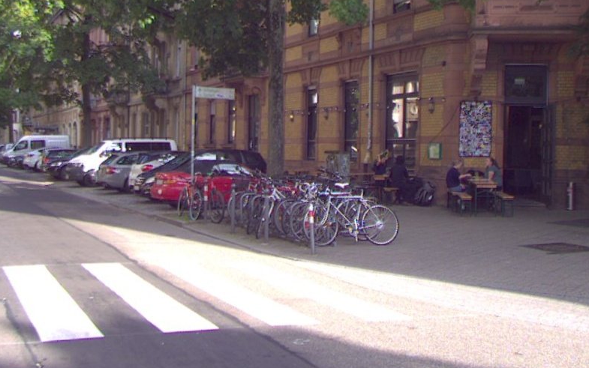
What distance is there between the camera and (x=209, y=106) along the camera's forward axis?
3655 centimetres

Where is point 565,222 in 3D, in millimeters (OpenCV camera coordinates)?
(5664, 760, 16011)

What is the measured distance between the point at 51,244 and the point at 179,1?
33.0 ft

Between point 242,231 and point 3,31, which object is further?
point 3,31

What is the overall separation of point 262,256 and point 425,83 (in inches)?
438

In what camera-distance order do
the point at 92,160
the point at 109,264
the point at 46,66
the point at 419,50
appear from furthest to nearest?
1. the point at 46,66
2. the point at 92,160
3. the point at 419,50
4. the point at 109,264

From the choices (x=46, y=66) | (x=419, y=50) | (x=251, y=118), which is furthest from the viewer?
(x=46, y=66)

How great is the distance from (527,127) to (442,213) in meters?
15.6

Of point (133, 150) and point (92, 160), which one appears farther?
point (92, 160)

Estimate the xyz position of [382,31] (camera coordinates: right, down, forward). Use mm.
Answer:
(2654, -4488, 22718)

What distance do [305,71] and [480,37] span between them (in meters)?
9.63

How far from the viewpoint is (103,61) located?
35871 mm

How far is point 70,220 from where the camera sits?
15408 mm

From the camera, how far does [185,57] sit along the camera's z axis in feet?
129

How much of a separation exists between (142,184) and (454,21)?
9.67 metres

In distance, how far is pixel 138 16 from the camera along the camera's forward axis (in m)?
19.5

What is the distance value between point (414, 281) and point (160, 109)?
3581 centimetres

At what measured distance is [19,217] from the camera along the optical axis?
16069 mm

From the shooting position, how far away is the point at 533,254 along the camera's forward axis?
37.4 feet

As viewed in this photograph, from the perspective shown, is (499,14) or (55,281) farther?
(499,14)

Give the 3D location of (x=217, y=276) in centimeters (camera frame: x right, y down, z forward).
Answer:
(-94, 109, 915)

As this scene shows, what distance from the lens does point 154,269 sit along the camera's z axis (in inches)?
367

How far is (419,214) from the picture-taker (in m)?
17.2
